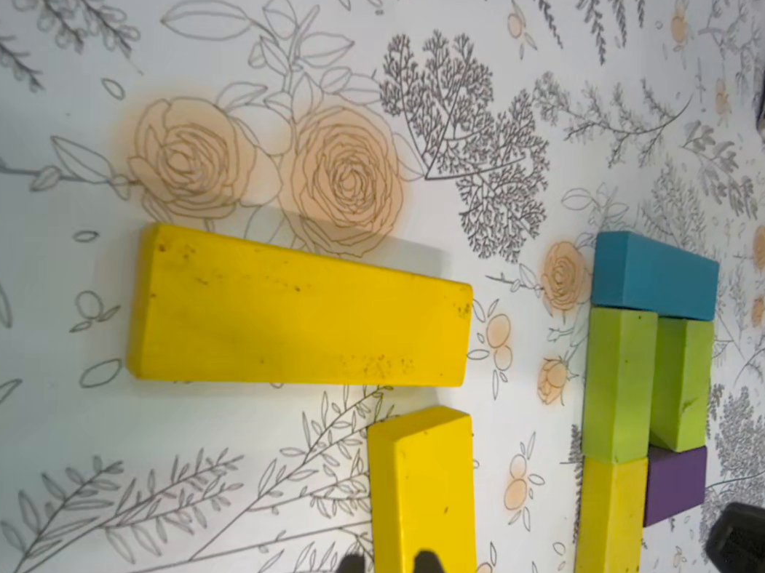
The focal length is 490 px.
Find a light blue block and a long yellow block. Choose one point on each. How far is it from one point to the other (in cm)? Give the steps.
Light blue block: at (648, 275), depth ≈ 21.0 cm
Long yellow block: at (245, 311), depth ≈ 10.8 cm
Gap in the image plane ≈ 14.4 cm
Depth gap = 21.0 − 10.8 = 10.2 cm
Total distance = √(gap in the image plane² + depth gap²) = √(14.4² + 10.2²) = 17.6 cm
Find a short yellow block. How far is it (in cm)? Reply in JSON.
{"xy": [614, 484], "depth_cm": 20.3}
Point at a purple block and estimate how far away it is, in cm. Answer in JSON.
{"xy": [677, 469], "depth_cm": 23.5}
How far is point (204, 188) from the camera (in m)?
0.116
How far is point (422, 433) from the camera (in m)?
0.141
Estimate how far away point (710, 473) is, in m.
0.294
